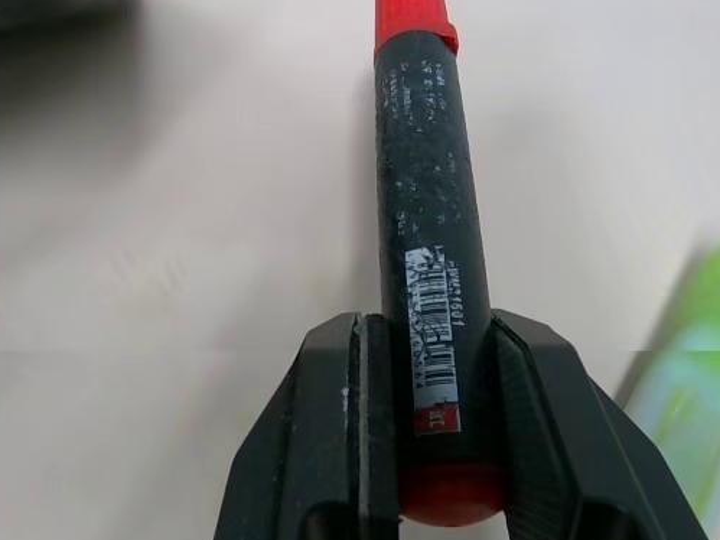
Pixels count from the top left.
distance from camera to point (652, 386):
0.12 meters
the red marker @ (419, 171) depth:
0.10 meters
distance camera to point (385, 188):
0.10 meters
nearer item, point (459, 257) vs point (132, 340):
Point (459, 257)
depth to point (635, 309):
0.13 meters
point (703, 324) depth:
0.13 meters
